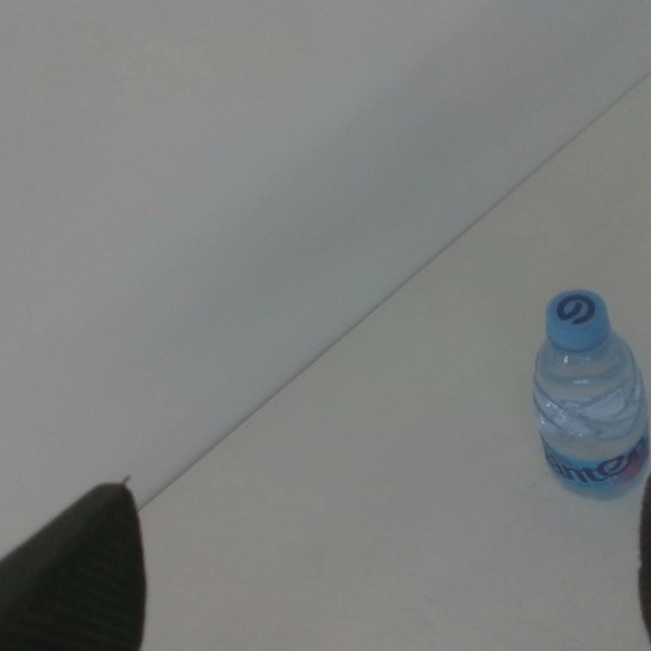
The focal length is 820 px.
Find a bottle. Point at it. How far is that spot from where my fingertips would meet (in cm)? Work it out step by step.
Where the fingertips would meet: at (400, 527), depth ≈ 11.9 cm
Bottle: at (592, 398), depth ≈ 43.8 cm
Ahead = object depth − fingertip depth = 43.8 − 11.9 = 31.9 cm
Right of the fingertips ≈ 11.3 cm
Down from the fingertips ≈ 0.8 cm
Distance = √(ahead² + right² + down²) = √(31.9² + 11.3² + 0.8²) = 33.9 cm
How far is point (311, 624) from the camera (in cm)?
54.8
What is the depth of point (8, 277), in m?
0.47
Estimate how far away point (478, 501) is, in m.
0.56
